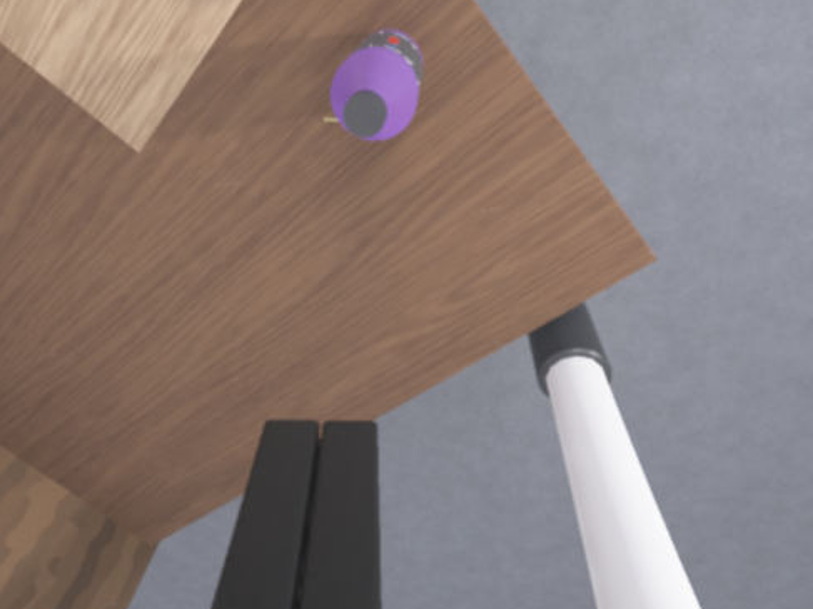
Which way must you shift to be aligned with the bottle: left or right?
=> right
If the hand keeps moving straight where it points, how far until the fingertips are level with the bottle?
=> 12.4 in
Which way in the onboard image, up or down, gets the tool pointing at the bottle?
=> up
